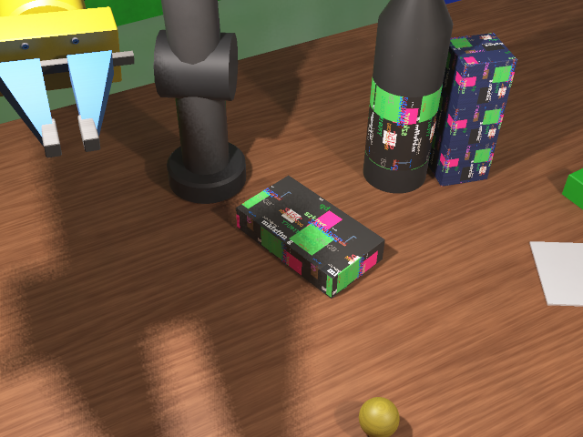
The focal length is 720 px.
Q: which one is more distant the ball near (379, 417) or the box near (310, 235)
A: the box
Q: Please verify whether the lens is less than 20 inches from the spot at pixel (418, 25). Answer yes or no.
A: no
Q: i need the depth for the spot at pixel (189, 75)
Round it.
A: 33 inches
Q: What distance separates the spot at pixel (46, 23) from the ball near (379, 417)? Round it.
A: 18 inches
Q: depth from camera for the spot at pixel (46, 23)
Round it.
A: 20 inches
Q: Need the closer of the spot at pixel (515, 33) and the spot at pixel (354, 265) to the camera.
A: the spot at pixel (354, 265)
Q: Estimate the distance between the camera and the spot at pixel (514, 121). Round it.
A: 44 inches
